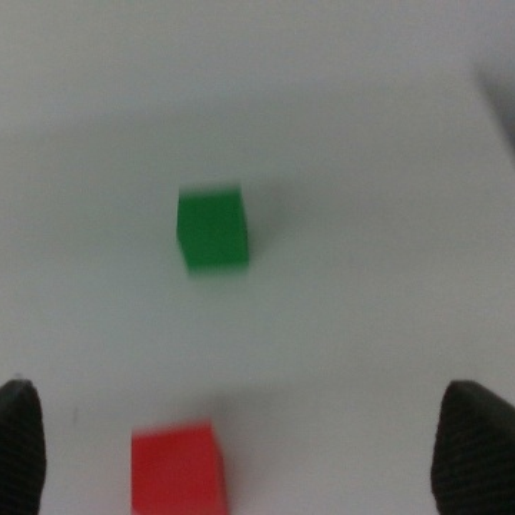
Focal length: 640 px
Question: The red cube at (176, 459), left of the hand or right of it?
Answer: Left

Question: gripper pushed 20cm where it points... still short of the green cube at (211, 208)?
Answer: Yes

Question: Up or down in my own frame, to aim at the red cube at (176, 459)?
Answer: Down

